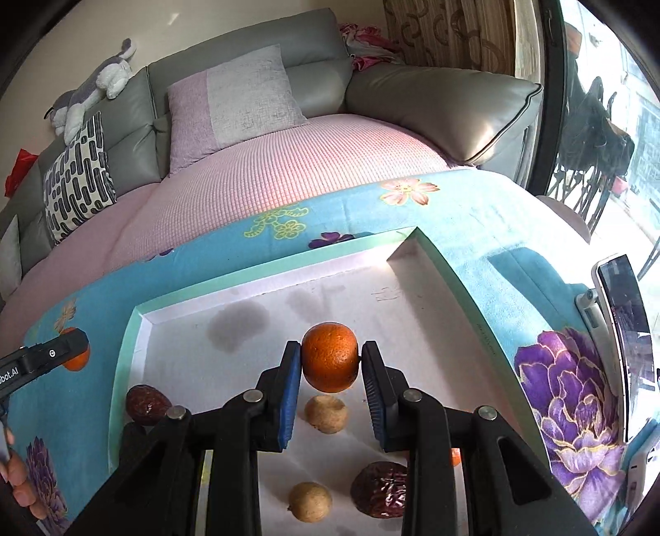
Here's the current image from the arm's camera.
Q: How far back from the lens is the surface at (x=465, y=170) (mm)?
A: 333mm
Q: How far back from the lens is the surface at (x=373, y=95) (mm)?
A: 574mm
Q: How far back from the lens is the surface at (x=229, y=254) (mm)?
A: 273mm
Q: How far back from the lens is the surface at (x=516, y=393) (mm)?
A: 112mm
Q: How far back from the lens is the surface at (x=525, y=288) (mm)?
A: 177mm
Q: How far back from the lens is the surface at (x=160, y=202) (mm)?
A: 440mm
Q: Would you say the surface at (x=345, y=270) lies more than 500mm from where the camera is?
A: no
